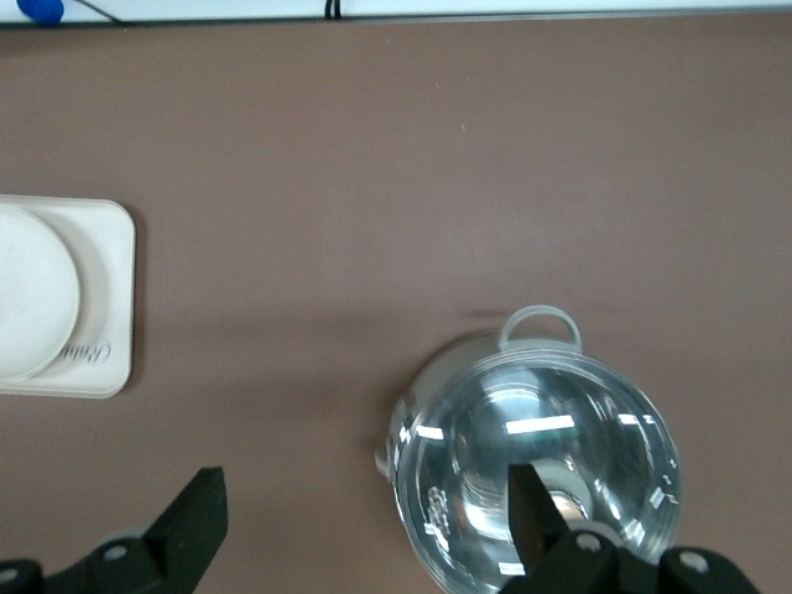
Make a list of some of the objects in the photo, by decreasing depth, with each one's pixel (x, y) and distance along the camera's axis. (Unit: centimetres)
- white electric hot plate: [40, 286], 53.2 cm
- glass pot lid: [605, 457], 45.5 cm

